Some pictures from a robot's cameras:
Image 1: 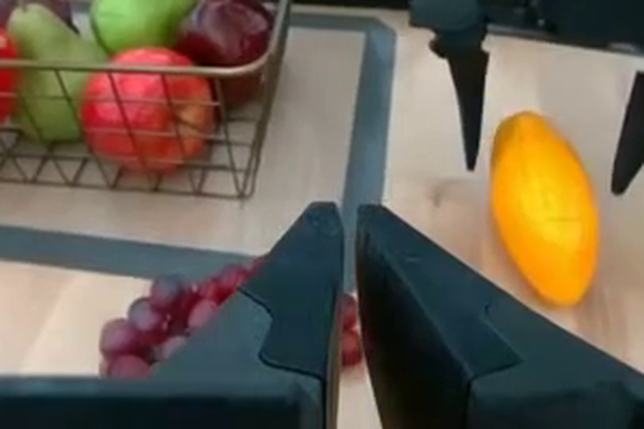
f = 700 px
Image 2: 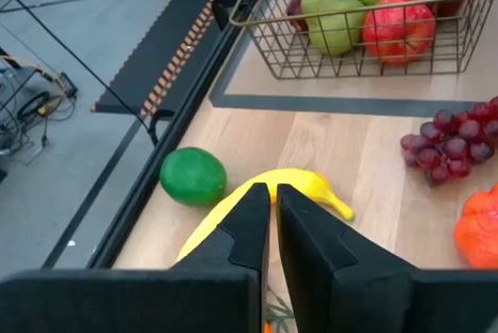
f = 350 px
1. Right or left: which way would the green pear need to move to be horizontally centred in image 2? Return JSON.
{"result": "left"}
